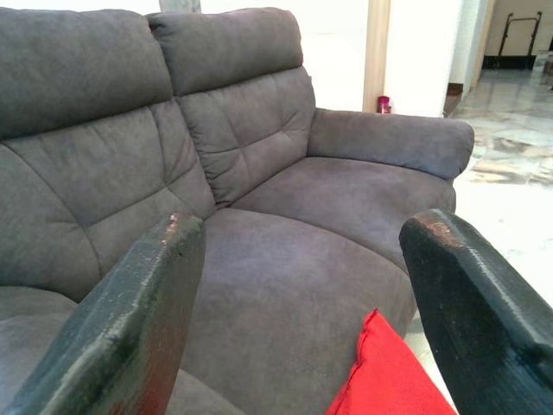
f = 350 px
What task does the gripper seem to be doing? It seems to be handling a red fabric item near the sofa.
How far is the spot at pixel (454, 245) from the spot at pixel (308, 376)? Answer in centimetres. 49.3 cm
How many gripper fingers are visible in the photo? Two fingers
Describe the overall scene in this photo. A grey upholstered sofa with padded backrests and a rounded armrest fills most of the view. Two dark gripper fingers reach in from the lower corners, with a bright red fabric item between them at the bottom. Behind the sofa are a brightly lit background and a shiny, pale patterned floor.
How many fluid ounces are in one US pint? 16 fluid ounces
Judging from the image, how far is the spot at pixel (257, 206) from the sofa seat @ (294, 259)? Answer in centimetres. 31.0 cm
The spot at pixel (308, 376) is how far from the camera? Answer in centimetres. 50.6 cm
